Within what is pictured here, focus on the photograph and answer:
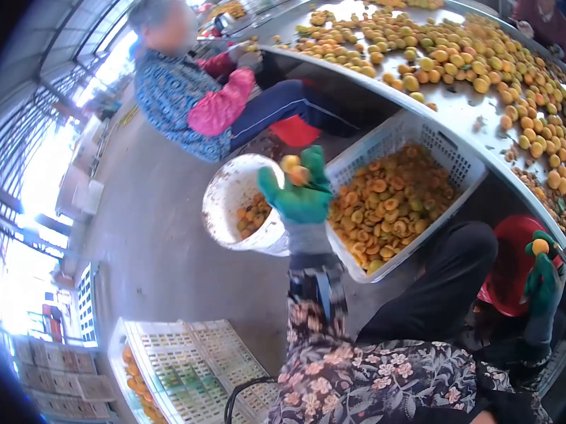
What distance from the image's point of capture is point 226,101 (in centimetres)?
58.4

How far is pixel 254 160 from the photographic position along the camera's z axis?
0.72 metres

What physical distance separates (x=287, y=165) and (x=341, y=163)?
34.2 centimetres

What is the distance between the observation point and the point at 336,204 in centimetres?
80.4

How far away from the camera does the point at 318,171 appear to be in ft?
1.17

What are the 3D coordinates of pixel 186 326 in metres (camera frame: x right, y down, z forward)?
(-0.385, 0.441, 0.709)

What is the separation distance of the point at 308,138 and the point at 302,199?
719mm

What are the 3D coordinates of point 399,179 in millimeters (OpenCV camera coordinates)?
(368, -105, 623)

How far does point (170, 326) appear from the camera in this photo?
63.3 centimetres

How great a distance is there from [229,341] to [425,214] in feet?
3.02

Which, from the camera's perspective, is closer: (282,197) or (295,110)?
(282,197)

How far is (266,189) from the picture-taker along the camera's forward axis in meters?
0.35

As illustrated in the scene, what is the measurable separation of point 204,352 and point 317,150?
0.78 meters

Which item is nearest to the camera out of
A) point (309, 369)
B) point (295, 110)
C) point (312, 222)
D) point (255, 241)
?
point (309, 369)

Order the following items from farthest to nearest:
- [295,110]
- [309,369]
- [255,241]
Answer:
[295,110]
[255,241]
[309,369]

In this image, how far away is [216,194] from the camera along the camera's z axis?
0.78 meters

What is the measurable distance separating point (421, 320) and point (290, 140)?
0.88 meters

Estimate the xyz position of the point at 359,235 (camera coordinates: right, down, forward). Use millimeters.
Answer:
(249, 76, 682)

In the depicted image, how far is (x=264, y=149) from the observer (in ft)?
3.80

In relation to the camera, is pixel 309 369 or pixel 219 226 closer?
pixel 309 369

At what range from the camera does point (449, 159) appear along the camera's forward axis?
1.945ft

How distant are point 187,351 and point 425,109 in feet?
3.33
